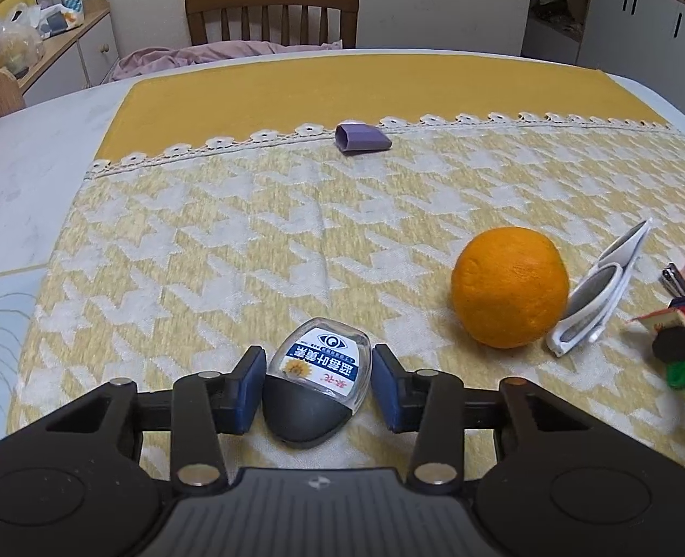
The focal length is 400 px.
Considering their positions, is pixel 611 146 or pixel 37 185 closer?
pixel 37 185

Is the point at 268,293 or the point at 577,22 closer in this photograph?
the point at 268,293

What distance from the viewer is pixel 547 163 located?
29.0cm

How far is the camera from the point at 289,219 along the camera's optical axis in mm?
235

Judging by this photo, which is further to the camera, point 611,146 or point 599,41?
point 599,41

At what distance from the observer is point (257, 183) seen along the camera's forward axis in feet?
0.841

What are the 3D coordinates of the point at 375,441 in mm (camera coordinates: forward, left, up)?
(152, -14, -65)

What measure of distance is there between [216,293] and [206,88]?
267 millimetres

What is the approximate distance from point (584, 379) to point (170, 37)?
1148mm

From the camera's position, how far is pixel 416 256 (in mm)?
219

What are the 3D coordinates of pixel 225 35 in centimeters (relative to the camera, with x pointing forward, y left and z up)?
(90.2, 30.3, 64.3)

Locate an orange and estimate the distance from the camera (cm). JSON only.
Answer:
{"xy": [510, 286], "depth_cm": 15.0}

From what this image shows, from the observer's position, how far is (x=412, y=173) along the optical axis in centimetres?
27.0

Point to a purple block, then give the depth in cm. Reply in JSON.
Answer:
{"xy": [361, 138], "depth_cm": 27.4}

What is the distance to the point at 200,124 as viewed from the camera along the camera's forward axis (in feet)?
1.018

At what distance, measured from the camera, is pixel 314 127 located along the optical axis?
304 millimetres

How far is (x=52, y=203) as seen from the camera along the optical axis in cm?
24.7

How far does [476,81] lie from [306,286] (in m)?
0.331

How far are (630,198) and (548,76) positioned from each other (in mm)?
256
